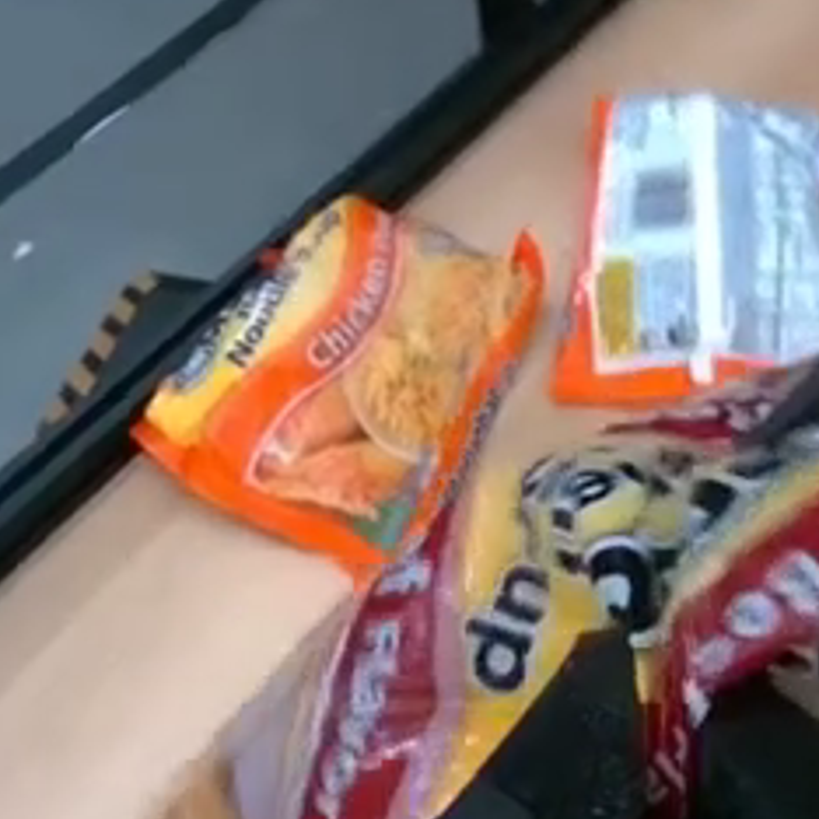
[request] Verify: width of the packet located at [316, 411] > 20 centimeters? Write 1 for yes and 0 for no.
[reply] 0
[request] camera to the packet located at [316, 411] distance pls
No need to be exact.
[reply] Somewhere near 37 centimeters.
